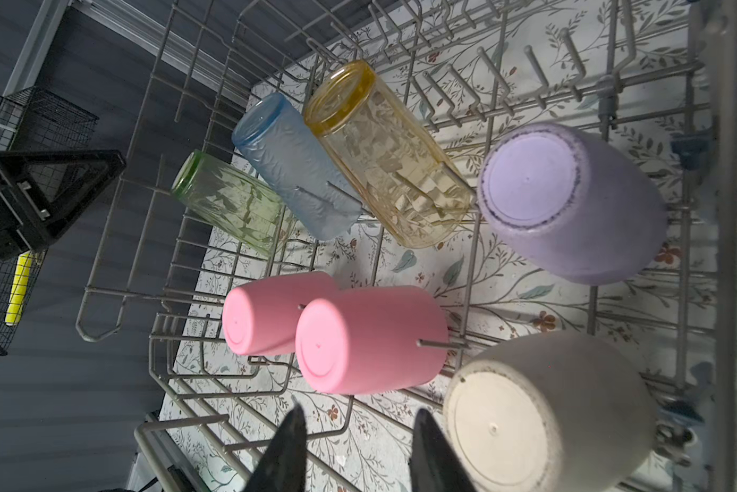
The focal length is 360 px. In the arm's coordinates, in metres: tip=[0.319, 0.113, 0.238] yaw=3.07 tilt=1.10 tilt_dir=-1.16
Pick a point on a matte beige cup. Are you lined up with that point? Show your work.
Matte beige cup: pixel (551, 421)
Spot straight below the gripper: (494, 423)
Gap right in the image ≈ 0.023 m
Gap up in the image ≈ 0.002 m
Image right, in the arm's axes = (cos(yaw), sin(yaw)) = (cos(3.07), sin(3.07)) = (-0.997, 0.072)
Image up, in the arm's axes = (-sin(yaw), cos(yaw)) = (-0.072, -0.997)
Move = gap right × image right + gap up × image up = 0.023 × (-0.997, 0.072) + 0.002 × (-0.072, -0.997) = (-0.023, 0.000) m
Goal = tip + move = (0.319, 0.113) + (-0.023, 0.000) = (0.296, 0.113) m
Length of the move = √((-0.023)² + 0.000²) = 0.023 m
Lined up (within 0.02 m)? 0.023 ≥ 0.02, so no
